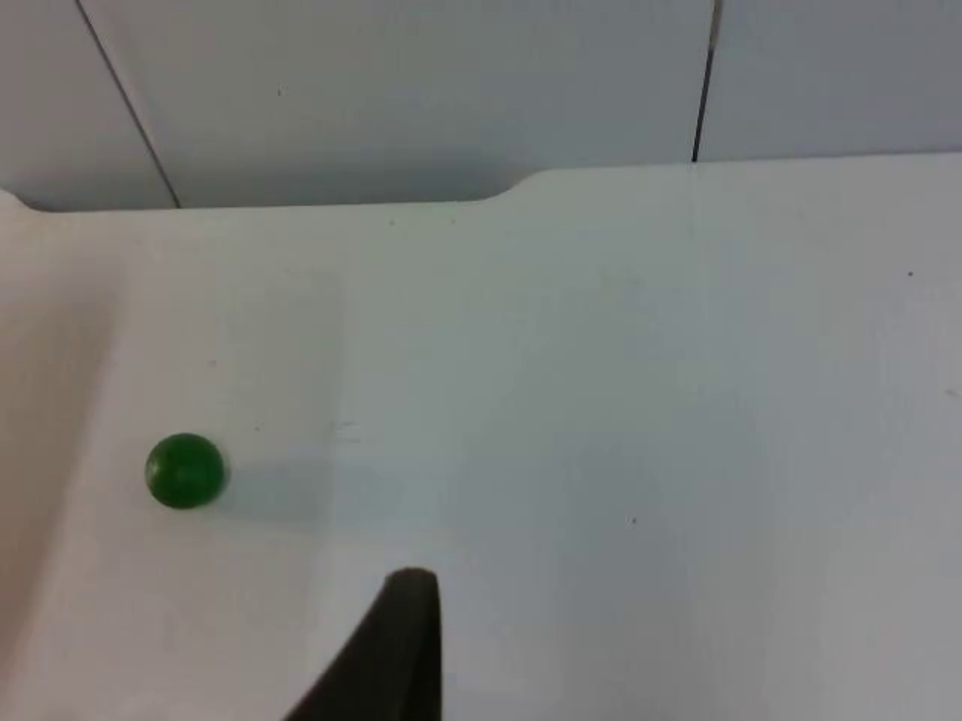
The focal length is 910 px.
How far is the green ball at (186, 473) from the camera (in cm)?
53.4
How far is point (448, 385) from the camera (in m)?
0.585
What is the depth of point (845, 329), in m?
0.584
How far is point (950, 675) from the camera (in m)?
0.462
